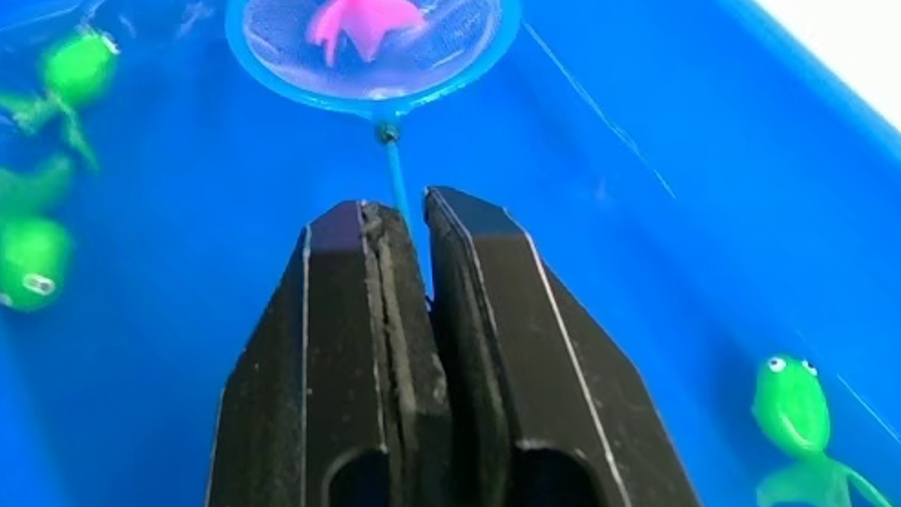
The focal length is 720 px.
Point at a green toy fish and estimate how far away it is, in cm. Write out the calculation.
Position in the image: (77, 68)
Opposite edges: (39, 130), (92, 32)
Size in pixels = √((92 − 39)² + (130 − 32)²) = 111 px
True size ≈ 3.1 cm
Distance = focal length × true size ÷ size in pixels = 720 × 3.1 ÷ 111 = 20.1 cm
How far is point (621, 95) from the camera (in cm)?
21.0
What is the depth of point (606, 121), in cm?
21.7
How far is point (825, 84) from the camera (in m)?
0.16
